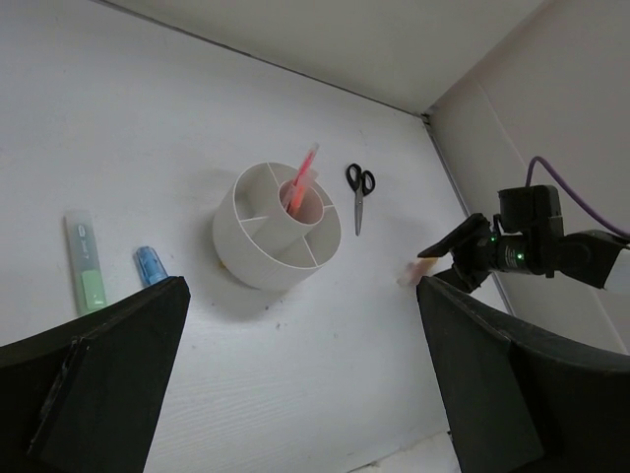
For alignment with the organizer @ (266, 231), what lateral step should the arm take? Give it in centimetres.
5.3 centimetres left
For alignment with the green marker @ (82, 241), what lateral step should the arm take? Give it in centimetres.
23.5 centimetres left
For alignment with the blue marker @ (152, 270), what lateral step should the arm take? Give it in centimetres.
17.3 centimetres left
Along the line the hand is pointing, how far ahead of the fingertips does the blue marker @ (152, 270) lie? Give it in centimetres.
15.7 centimetres
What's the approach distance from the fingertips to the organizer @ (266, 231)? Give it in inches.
8.3 inches
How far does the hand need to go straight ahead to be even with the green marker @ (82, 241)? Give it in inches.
6.5 inches
